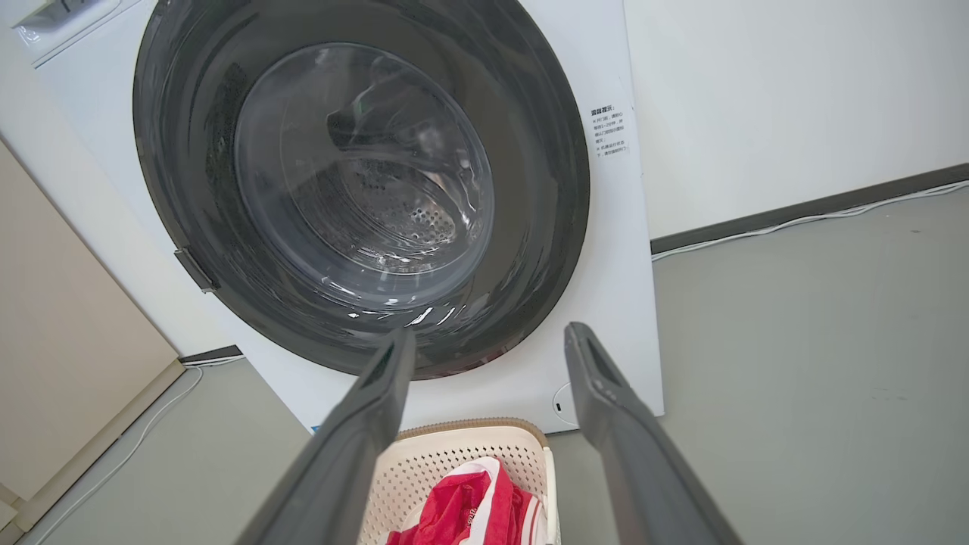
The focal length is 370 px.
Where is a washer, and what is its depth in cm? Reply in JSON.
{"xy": [300, 191], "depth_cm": 46.5}
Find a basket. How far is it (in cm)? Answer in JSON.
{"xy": [432, 449], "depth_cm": 53.5}
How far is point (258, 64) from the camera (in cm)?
35.7
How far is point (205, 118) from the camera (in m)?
0.383
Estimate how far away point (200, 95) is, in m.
0.368
